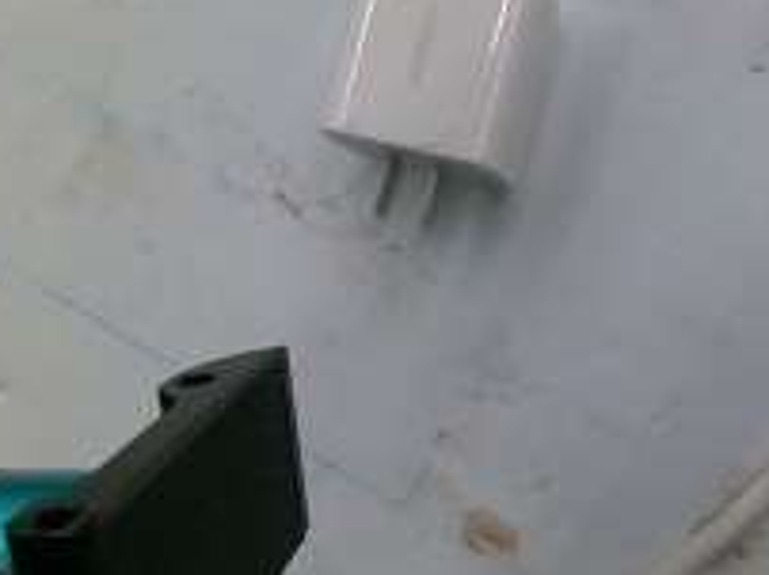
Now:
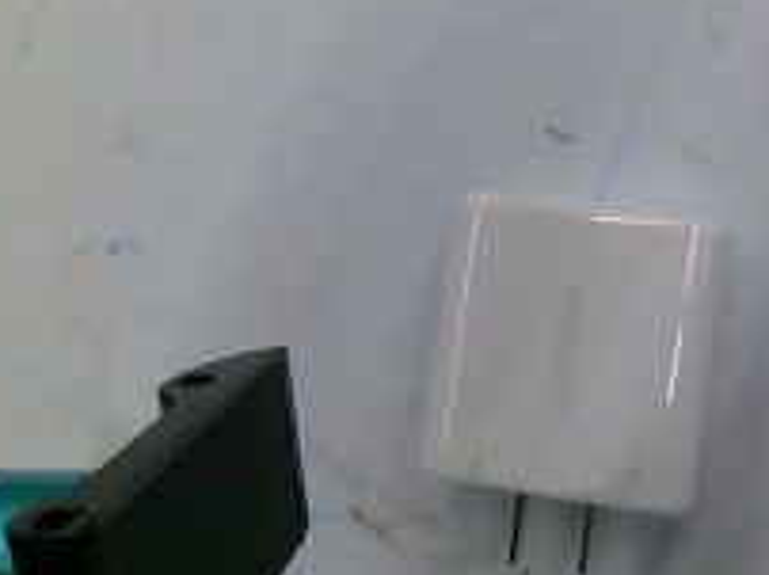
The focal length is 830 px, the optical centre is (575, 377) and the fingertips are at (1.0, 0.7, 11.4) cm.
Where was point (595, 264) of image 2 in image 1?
out of view
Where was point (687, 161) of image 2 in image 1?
out of view
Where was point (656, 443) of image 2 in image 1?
[474, 110]
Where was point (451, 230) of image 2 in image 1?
out of view
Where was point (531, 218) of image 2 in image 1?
out of view
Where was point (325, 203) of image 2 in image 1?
out of view
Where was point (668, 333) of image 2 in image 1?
[489, 32]
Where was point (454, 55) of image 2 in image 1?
out of view
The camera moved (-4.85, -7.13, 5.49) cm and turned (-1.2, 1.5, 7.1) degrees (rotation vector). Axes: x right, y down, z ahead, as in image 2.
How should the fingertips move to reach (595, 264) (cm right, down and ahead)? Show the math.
Same point in image 1: out of view, so can't triangulate
Depth ≈ 14.7 cm
Right of the camera = (x − centre x) × depth / focal length = (595 − 575) × 14.7 / 830 = 0.4 cm
Down from the camera = (y − centre y) × depth / focal length = (264 − 377) × 14.7 / 830 = -2.0 cm
Offset = (right, down, depth) − fingertips = (0.4, -2.0, 14.7) − (1.0, 0.7, 11.4) = (-0.6, -2.7, 3.3) cm
Would the fingertips close on that exact spot? no
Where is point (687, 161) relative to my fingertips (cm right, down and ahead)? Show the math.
Same point in image 1: out of view, so can't triangulate
Depth ≈ 15.8 cm
Right of the camera = (x − centre x) × depth / focal length = (687 − 575) × 15.8 / 830 = 2.1 cm
Down from the camera = (y − centre y) × depth / focal length = (161 − 377) × 15.8 / 830 = -4.1 cm
Offset = (right, down, depth) − fingertips = (2.1, -4.1, 15.8) − (1.0, 0.7, 11.4) = (1.1, -4.8, 4.4) cm
Would the fingertips close on that exact spot? no
